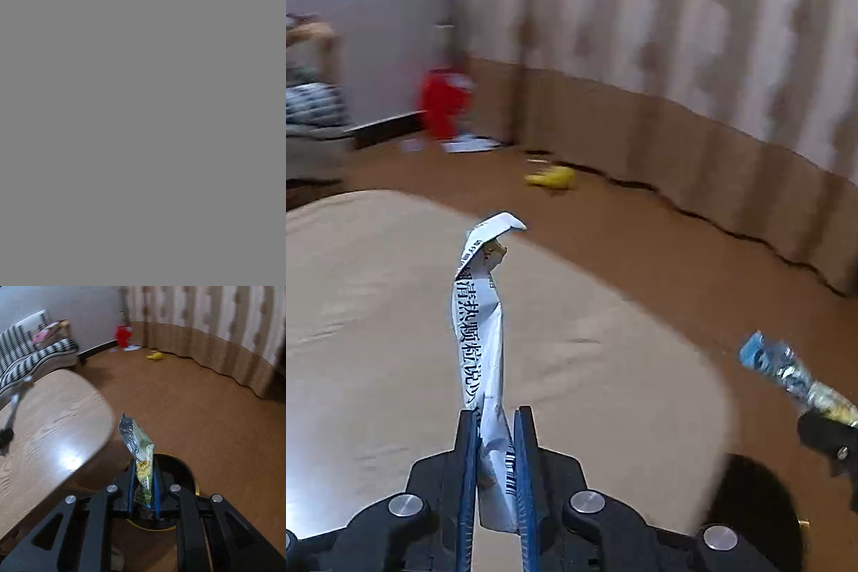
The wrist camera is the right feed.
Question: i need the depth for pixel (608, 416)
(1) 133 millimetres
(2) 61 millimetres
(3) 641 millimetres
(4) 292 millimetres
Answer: 4

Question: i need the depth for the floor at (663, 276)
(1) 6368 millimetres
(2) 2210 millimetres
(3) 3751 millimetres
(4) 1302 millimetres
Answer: 4

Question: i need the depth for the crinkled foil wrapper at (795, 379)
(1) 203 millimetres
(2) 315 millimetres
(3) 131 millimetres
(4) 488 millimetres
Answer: 1

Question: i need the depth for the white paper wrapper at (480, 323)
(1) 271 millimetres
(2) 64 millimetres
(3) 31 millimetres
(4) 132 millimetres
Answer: 4

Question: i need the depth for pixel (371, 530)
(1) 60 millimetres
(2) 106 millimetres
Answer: 1

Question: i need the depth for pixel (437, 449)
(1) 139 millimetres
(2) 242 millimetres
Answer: 2

